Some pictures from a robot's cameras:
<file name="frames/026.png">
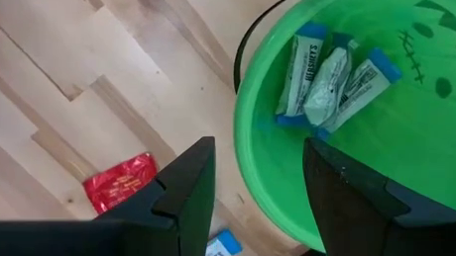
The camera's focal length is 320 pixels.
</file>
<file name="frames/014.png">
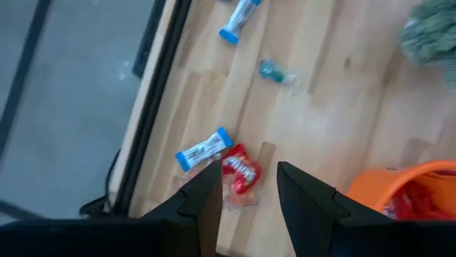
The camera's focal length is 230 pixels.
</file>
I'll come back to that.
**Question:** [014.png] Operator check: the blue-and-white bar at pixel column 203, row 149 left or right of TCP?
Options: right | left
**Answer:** left

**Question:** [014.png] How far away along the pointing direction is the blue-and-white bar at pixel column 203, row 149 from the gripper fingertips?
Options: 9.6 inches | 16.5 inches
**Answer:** 9.6 inches

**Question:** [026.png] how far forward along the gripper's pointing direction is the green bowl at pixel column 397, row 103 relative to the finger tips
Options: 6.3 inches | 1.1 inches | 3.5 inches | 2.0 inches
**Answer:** 6.3 inches

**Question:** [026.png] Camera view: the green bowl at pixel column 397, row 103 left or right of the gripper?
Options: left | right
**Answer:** right

